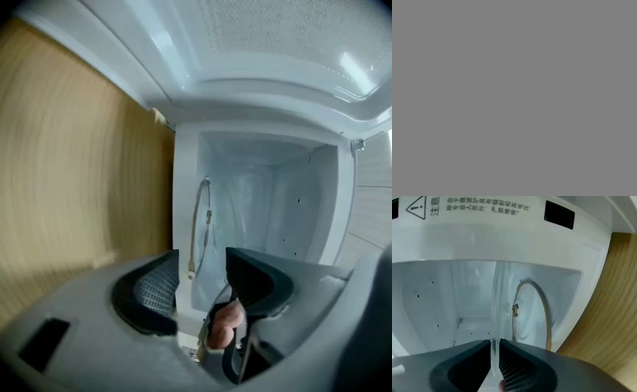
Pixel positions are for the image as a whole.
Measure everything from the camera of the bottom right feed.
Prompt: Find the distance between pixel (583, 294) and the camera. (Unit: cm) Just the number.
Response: 8.1

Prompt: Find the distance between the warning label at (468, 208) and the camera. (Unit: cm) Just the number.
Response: 3.4

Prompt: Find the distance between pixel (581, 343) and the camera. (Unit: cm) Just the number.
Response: 10.6

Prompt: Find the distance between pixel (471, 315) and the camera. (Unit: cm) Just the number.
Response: 40.0

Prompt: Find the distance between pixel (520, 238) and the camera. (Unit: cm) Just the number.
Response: 4.8

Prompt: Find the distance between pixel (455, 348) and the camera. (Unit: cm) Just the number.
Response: 7.0

